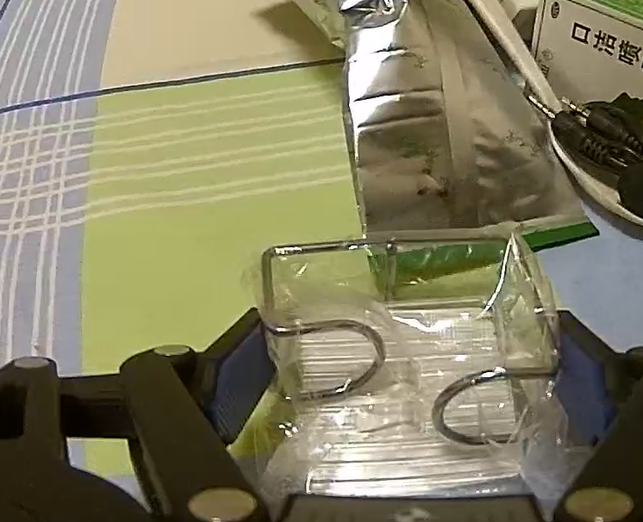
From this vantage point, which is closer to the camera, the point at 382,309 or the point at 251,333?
the point at 251,333

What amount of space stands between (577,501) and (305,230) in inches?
6.32

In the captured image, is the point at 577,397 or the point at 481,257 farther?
the point at 481,257

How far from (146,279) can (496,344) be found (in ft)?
0.374

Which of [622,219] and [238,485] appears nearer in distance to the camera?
[238,485]

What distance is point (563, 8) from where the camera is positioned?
21.5 centimetres

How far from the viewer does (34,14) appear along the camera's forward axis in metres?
0.309

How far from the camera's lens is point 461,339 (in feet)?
0.498

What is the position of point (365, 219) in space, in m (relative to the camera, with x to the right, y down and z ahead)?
(0.013, -0.012, 0.191)

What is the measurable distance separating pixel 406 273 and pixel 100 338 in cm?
9.7

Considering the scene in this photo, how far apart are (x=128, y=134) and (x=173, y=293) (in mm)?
81

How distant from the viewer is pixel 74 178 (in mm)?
235

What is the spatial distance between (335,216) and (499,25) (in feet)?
0.341

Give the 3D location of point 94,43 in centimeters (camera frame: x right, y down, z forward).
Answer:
(-11.3, -10.1, 28.8)

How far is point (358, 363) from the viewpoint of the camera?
153 mm

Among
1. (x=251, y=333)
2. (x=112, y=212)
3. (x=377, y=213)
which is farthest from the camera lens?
(x=112, y=212)

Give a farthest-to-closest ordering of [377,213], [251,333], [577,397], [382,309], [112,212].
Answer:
[112,212]
[377,213]
[382,309]
[251,333]
[577,397]

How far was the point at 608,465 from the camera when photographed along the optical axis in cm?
6.9

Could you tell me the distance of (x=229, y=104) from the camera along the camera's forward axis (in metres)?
0.256

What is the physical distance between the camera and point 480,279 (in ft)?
0.530

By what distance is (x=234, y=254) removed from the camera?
211 mm

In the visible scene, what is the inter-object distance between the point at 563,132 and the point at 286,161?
0.103 meters

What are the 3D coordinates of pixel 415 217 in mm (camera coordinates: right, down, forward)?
(28, -13, 193)
